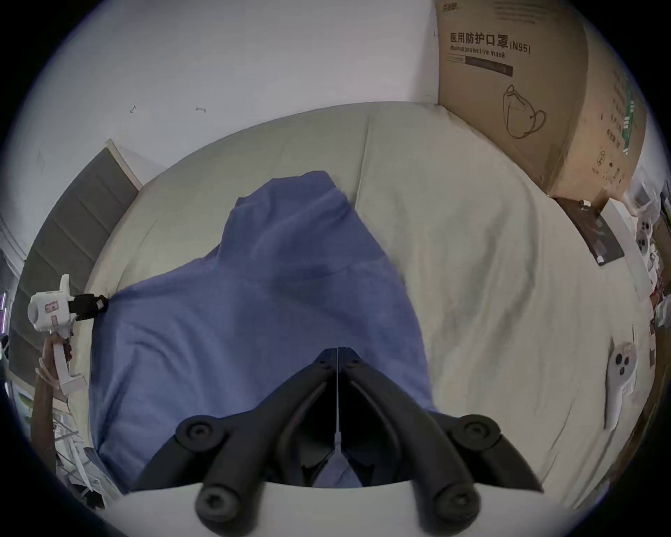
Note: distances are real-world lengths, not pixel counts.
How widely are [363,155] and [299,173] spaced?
116mm

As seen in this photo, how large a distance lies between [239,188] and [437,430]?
39.8 cm

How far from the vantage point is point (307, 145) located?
365mm

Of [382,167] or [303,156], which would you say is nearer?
[382,167]

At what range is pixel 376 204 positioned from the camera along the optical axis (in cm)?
23.3

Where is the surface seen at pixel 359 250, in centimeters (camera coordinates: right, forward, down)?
(2.4, 19.7, -1.8)

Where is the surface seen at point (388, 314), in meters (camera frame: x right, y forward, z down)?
(0.044, 0.159, 0.038)

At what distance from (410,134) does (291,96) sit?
49.9 cm

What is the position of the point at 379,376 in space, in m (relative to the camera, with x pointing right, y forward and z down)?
(0.019, 0.077, 0.047)

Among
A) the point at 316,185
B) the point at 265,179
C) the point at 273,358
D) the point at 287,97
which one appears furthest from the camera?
the point at 287,97

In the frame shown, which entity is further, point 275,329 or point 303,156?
point 303,156

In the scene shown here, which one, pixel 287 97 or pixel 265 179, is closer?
pixel 265 179

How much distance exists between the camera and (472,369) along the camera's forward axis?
0.124 m

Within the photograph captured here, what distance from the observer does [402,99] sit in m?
0.529

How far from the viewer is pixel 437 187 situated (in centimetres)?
23.8

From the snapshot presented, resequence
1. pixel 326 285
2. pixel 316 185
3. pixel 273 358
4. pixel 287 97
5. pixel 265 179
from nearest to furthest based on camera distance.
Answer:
pixel 273 358, pixel 326 285, pixel 316 185, pixel 265 179, pixel 287 97

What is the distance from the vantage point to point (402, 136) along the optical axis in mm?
338

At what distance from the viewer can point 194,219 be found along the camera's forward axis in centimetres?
29.9

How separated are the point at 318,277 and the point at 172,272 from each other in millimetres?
225

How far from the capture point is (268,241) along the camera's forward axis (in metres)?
0.207

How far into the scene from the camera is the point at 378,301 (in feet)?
0.546

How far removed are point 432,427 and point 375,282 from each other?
137 millimetres

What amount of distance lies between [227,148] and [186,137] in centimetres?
36.8
